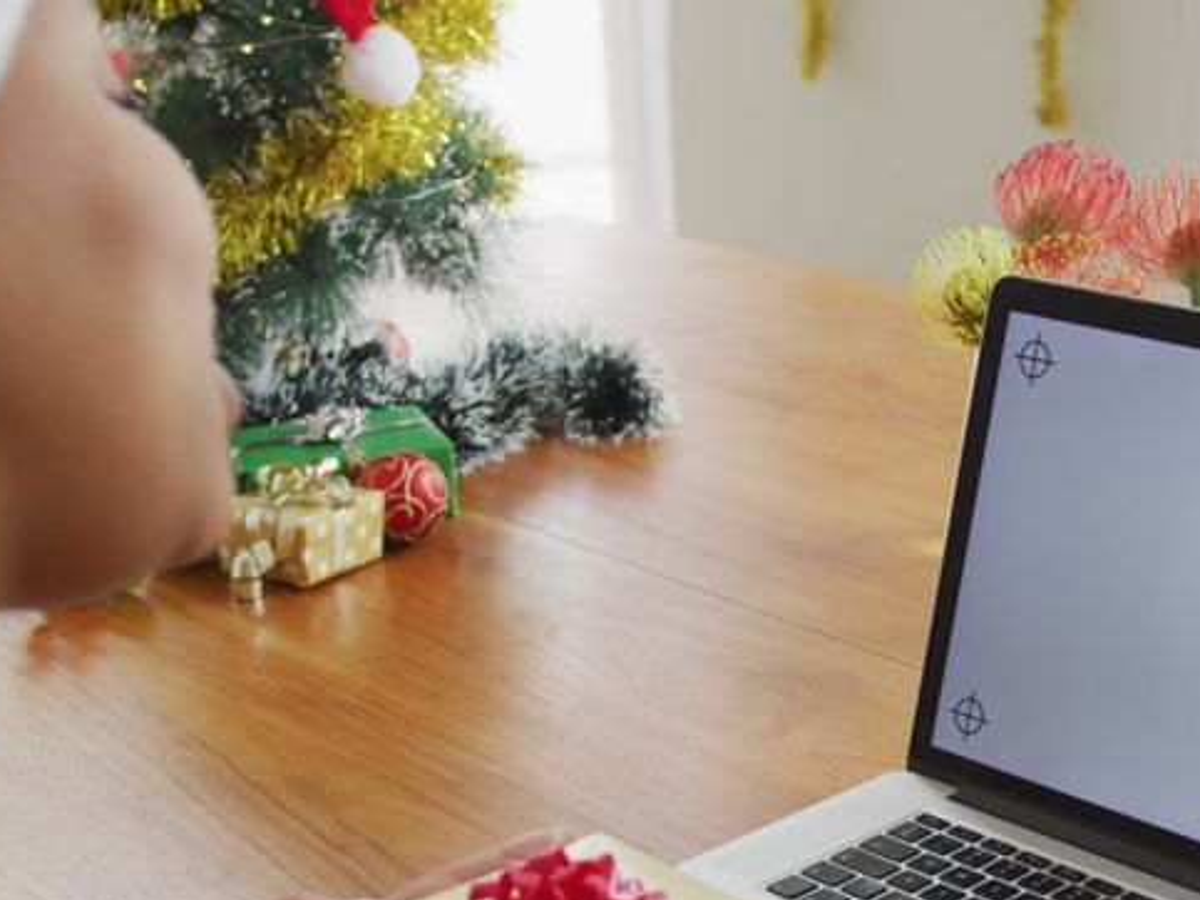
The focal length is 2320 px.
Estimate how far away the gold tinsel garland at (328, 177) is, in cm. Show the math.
Opposite edges: (217, 233), (447, 93)
Physical size ≈ 15.4 cm
Apparent size = sqrt((447 - 217)^2 + (233 - 93)^2) = 269 px
Depth = focal length * physical size / apparent size = 2320 * 15.4 / 269 = 132.8 cm
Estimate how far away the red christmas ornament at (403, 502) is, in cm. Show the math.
Opposite edges: (380, 454), (424, 539)
Physical size ≈ 5.5 cm
Apparent size = sqrt((424 - 380)^2 + (539 - 454)^2) = 96 px
Depth = focal length * physical size / apparent size = 2320 * 5.5 / 96 = 132.9 cm
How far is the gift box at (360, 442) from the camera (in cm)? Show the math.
Opposite edges: (236, 435), (458, 465)
Physical size ≈ 13.3 cm
Apparent size = sqrt((458 - 236)^2 + (465 - 435)^2) = 224 px
Depth = focal length * physical size / apparent size = 2320 * 13.3 / 224 = 137.8 cm
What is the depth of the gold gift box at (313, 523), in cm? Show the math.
Opposite edges: (222, 546), (385, 546)
Physical size ≈ 9.2 cm
Apparent size = 385 - 222 = 163 px
Depth = focal length * physical size / apparent size = 2320 * 9.2 / 163 = 130.9 cm
